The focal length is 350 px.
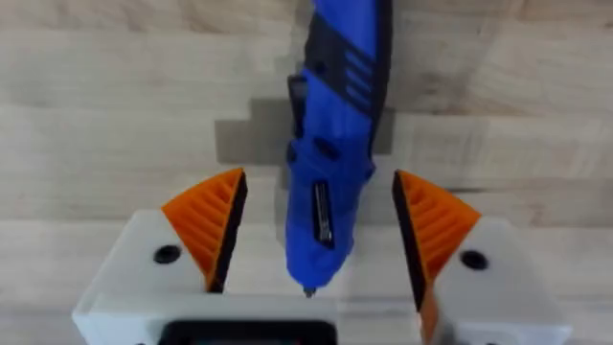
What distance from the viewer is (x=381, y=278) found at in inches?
11.82

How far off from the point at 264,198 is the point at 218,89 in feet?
0.280

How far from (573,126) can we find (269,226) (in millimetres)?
224

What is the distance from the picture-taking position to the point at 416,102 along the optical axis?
22.6cm

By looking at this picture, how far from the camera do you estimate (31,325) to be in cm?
32.0

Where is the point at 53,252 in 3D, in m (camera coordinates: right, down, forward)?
(-0.206, 0.068, 0.280)

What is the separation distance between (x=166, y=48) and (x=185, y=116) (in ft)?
0.140

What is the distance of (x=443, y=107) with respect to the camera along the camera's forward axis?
0.228 metres

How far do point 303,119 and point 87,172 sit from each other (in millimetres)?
163

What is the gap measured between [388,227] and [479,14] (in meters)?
0.157

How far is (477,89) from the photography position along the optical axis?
0.223 meters

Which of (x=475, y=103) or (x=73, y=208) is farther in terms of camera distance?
(x=73, y=208)

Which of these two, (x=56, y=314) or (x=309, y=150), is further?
(x=56, y=314)

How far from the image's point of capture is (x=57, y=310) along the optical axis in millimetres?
312

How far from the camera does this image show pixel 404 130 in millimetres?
235

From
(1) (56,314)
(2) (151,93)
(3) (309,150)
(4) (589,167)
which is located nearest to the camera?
(3) (309,150)

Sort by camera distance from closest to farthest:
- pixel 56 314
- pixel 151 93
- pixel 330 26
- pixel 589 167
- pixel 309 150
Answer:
1. pixel 330 26
2. pixel 309 150
3. pixel 151 93
4. pixel 589 167
5. pixel 56 314

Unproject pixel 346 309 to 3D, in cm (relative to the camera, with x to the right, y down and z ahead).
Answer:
(3.2, 12.8, 31.8)

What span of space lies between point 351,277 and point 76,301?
0.793 ft

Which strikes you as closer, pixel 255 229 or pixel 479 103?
pixel 479 103

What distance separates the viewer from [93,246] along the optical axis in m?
0.277

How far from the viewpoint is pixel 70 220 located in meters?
0.265

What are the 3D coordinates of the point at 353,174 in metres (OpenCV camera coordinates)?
(0.025, 0.004, 0.206)
